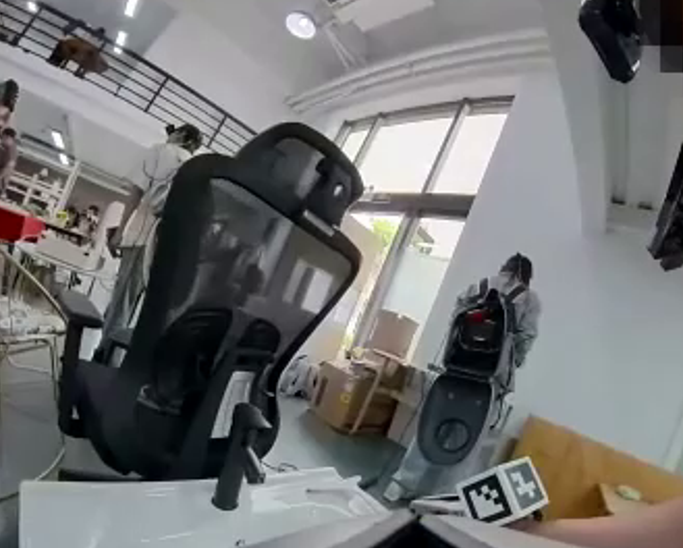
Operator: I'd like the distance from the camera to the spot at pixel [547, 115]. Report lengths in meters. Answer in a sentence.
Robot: I'd say 2.95m.
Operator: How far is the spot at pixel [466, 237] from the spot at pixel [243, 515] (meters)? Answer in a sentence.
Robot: They're about 3.05m apart.
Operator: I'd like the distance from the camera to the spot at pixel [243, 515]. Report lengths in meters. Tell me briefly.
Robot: About 0.42m from the camera.
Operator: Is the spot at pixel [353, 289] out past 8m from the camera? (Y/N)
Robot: N
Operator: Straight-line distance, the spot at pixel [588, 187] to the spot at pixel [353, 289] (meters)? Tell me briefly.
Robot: Straight line: 2.54m.
